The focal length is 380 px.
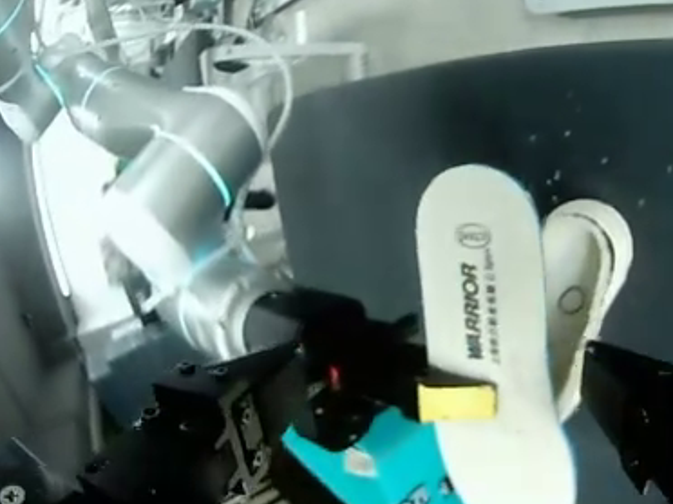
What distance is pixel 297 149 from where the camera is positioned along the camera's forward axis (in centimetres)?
61.4

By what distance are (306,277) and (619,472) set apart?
60.6cm

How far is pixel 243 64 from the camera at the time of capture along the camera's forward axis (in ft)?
4.064

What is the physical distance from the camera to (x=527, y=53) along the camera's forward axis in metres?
0.252

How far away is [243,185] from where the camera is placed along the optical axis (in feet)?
1.137

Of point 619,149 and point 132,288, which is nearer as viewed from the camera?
point 619,149

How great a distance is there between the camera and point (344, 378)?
0.225 m

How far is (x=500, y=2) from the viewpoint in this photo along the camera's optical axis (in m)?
0.888

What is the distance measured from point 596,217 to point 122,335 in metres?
2.046

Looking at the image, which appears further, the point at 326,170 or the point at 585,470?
the point at 326,170

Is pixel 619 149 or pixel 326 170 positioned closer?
pixel 619 149

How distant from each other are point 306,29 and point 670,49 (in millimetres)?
1932

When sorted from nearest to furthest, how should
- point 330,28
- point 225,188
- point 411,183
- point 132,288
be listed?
point 225,188, point 411,183, point 330,28, point 132,288

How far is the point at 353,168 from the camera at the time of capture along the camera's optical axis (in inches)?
19.73

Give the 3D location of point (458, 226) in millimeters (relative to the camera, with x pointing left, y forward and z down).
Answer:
(-55, 166, -11)

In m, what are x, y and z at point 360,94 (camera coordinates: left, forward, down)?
(-0.024, 0.444, -0.192)

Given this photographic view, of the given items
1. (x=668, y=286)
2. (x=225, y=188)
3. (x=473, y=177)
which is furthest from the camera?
(x=225, y=188)

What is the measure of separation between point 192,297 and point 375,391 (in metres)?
0.182

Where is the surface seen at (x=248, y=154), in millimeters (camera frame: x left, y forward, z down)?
(83, 335, -85)

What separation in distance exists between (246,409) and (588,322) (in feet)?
0.780

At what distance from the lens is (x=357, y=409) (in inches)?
9.69

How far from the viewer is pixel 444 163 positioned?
367mm

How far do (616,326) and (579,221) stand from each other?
0.394ft
